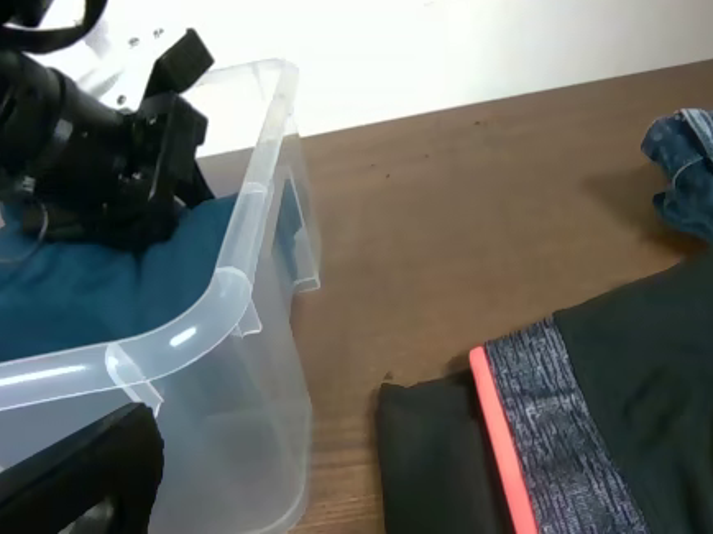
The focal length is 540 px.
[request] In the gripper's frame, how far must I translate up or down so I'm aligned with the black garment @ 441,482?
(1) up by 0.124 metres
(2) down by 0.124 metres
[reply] 2
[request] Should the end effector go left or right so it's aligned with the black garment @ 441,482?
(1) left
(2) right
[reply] 2
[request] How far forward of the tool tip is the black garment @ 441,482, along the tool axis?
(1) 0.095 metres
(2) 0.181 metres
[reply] 1
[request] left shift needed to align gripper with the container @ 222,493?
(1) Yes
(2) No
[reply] 1
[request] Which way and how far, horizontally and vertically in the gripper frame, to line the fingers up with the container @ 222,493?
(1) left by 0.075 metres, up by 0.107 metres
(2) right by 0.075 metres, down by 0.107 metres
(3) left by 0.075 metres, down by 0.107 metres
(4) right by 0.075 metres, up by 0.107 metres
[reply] 3
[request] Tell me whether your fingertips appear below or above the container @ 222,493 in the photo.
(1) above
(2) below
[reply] 1
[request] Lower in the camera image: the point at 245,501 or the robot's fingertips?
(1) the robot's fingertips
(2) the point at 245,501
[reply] 2
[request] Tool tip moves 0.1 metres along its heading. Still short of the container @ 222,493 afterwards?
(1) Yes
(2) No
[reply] 2
